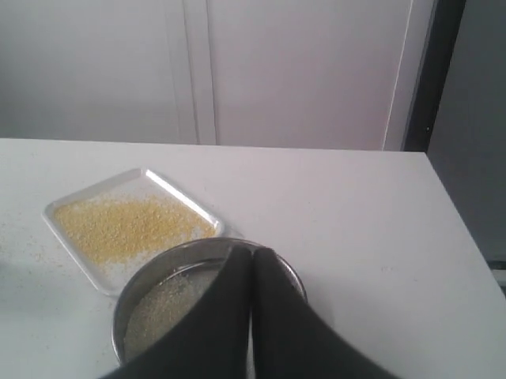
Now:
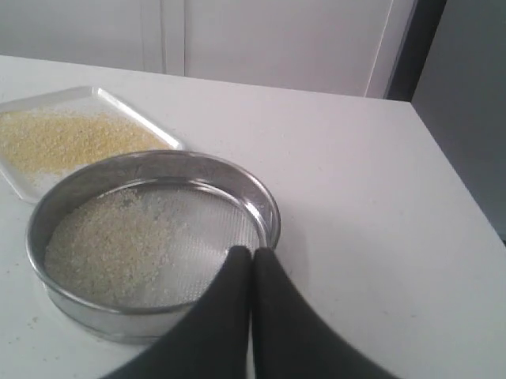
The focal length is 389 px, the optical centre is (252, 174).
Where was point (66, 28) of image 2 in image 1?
[108, 98]
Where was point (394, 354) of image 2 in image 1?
out of view
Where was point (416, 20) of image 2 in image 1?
[428, 68]
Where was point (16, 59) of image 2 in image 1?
[74, 143]
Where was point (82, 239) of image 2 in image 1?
[150, 327]
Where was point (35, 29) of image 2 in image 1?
[82, 101]
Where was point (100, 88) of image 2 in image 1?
[148, 169]
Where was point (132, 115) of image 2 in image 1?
[177, 195]
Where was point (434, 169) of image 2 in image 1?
[449, 230]
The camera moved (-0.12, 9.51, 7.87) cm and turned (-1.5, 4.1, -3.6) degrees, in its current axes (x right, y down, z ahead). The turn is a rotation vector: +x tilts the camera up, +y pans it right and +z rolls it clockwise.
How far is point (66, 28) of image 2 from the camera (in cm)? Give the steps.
In image 1: (108, 98)
Lens distortion: small
With the camera's turn undone = (108, 98) rotated by (1.5, -4.1, 3.6) degrees = (80, 75)
Parallax in y = 75 - 28 = 47 px
Pixels from centre = 75 - 174 = -99 px
Depth = (focal length * move down - pixels from centre * move ahead) / parallax = (389 * 9.51 - (-99) * 7.87) / 47 = (3699.39 - (-779.13)) / 47 = 4478.52 / 47 = 95.3 cm
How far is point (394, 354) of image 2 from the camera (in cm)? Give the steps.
In image 1: out of view, so can't triangulate
Depth ≈ 30.8 cm
